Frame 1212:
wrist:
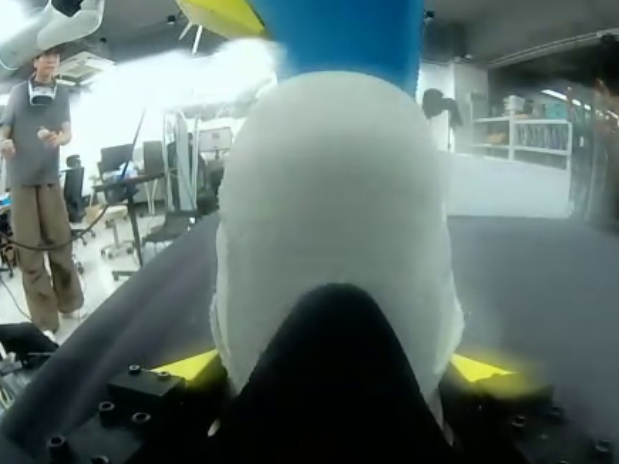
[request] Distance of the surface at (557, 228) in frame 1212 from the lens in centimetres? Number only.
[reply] 37.0
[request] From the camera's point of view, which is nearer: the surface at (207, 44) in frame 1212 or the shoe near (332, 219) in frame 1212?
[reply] shoe near (332, 219) in frame 1212
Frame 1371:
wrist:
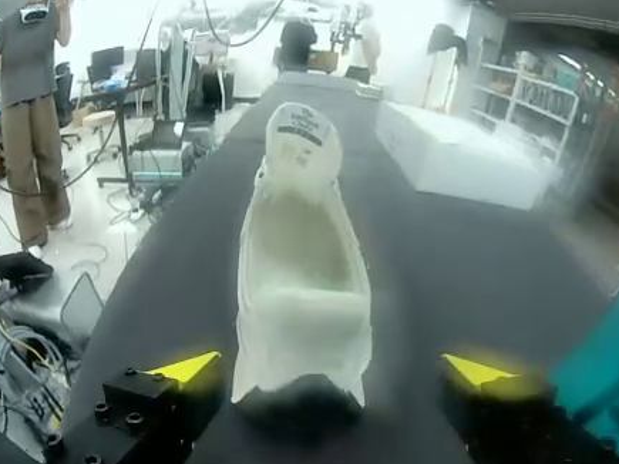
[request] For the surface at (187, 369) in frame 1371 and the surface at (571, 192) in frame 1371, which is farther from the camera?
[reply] surface at (571, 192) in frame 1371
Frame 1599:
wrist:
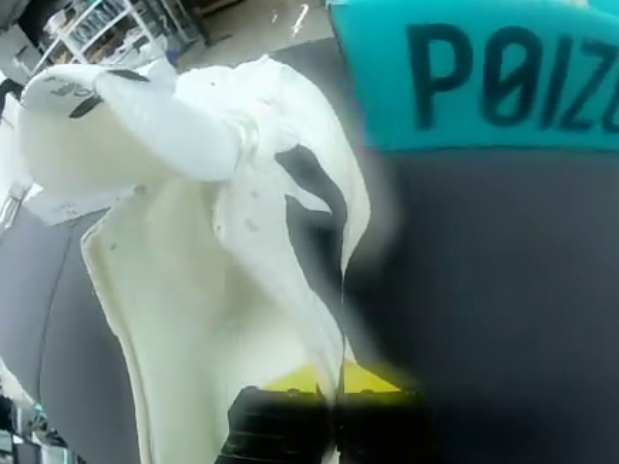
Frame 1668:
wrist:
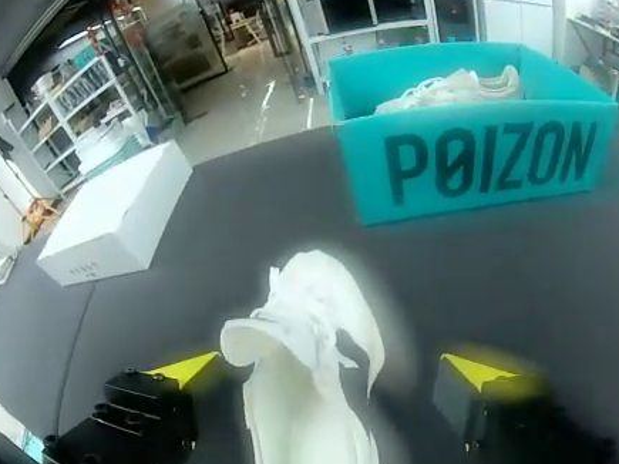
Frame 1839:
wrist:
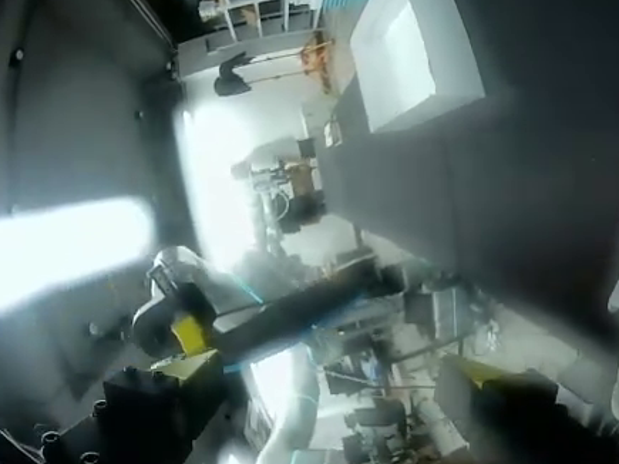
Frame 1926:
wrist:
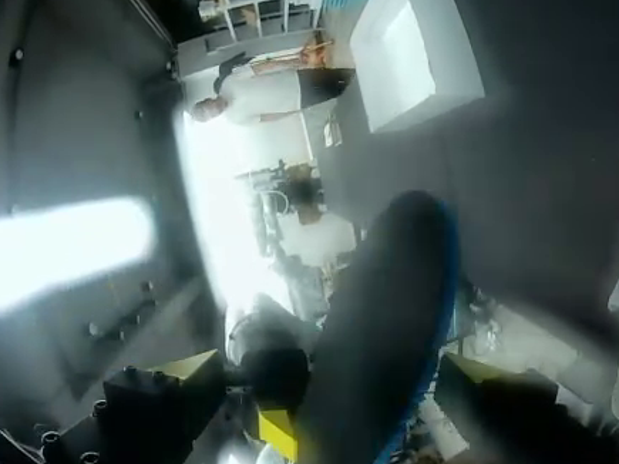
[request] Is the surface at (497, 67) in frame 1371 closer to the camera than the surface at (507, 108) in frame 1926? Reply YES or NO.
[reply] NO.
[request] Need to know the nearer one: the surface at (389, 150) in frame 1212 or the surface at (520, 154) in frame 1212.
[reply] surface at (389, 150) in frame 1212
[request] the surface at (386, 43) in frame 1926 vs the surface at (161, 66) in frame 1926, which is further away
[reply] surface at (161, 66) in frame 1926
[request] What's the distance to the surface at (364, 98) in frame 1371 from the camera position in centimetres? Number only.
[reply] 141.0
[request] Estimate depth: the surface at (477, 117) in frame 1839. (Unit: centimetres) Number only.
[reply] 44.4
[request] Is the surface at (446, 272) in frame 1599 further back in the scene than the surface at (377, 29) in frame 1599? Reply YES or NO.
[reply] YES.
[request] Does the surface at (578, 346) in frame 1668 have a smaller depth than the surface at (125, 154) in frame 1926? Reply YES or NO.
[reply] YES.
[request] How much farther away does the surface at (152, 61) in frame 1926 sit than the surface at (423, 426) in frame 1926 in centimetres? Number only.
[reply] 64.4
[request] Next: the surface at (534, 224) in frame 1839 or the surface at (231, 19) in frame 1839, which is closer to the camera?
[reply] surface at (534, 224) in frame 1839
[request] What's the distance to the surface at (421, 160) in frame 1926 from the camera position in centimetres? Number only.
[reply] 71.5
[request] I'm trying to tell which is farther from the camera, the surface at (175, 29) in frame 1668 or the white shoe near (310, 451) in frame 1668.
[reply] surface at (175, 29) in frame 1668
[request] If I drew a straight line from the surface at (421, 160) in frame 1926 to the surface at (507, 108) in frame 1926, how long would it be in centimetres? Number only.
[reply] 35.4
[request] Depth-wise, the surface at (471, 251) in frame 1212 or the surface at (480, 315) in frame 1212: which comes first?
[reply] surface at (480, 315) in frame 1212
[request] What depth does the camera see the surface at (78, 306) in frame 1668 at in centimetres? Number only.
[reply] 50.1
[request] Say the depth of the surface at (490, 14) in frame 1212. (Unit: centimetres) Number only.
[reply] 282.5
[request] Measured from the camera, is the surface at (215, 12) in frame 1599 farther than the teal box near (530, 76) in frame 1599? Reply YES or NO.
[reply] YES.
